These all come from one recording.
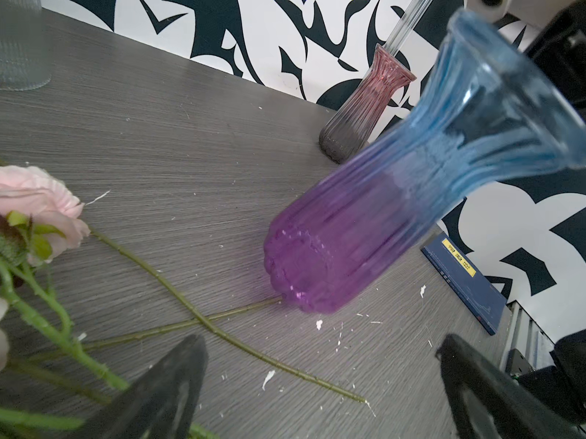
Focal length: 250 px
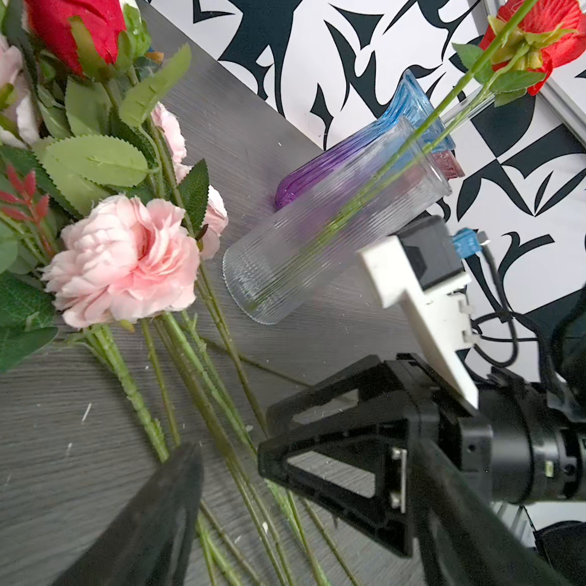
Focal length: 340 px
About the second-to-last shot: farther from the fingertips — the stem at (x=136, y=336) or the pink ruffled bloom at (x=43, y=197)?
pink ruffled bloom
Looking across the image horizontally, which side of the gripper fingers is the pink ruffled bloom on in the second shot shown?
left
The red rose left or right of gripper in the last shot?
right
